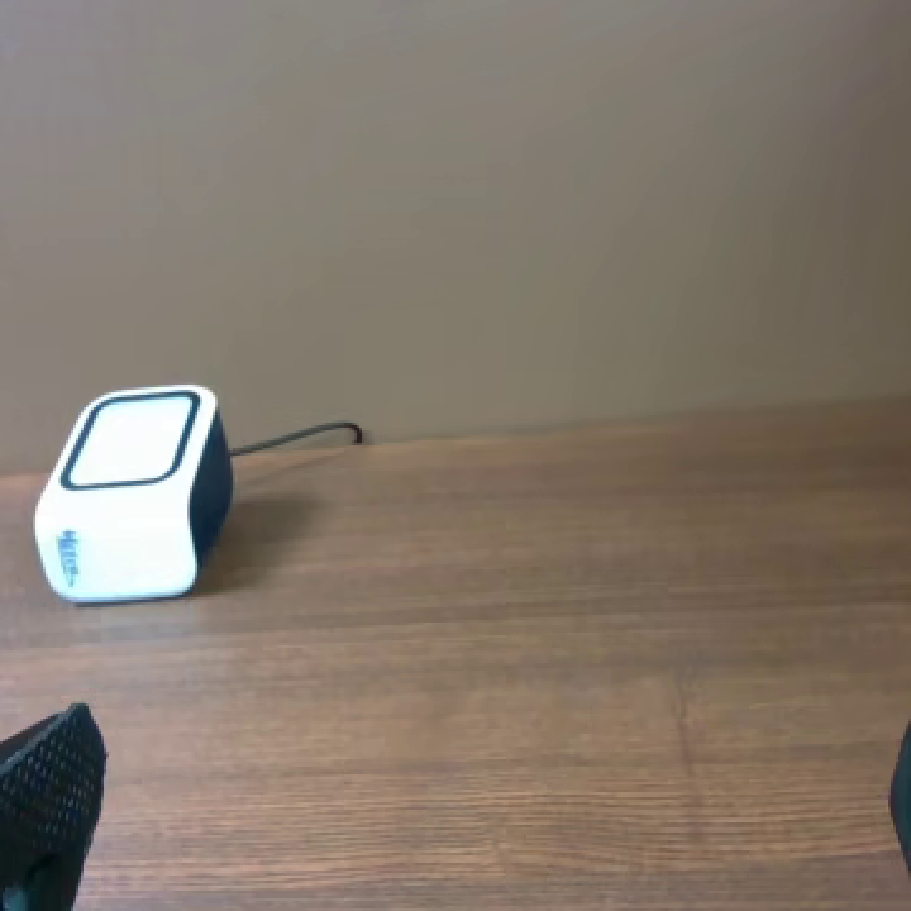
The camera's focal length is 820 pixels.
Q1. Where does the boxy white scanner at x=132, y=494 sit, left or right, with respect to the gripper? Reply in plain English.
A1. left

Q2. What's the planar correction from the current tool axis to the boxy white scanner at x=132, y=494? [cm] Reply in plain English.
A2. The gripper should go 20.7 centimetres left and 14.0 centimetres down.

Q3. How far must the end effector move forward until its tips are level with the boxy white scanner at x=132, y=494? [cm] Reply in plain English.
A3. 33.4 centimetres more.

